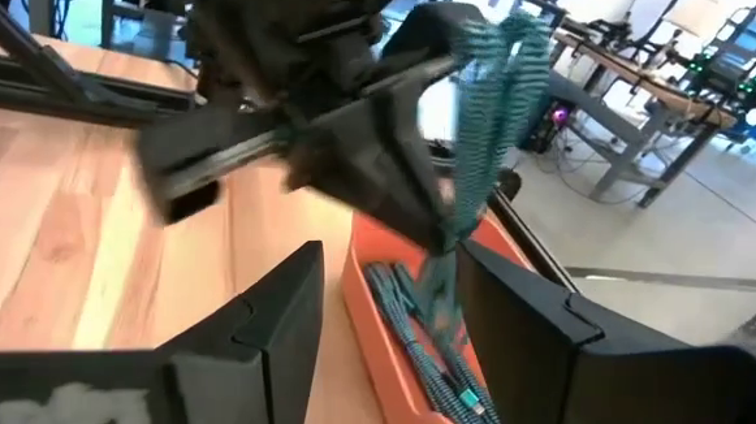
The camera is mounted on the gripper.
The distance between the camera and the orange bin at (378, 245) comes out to 15.2 inches.
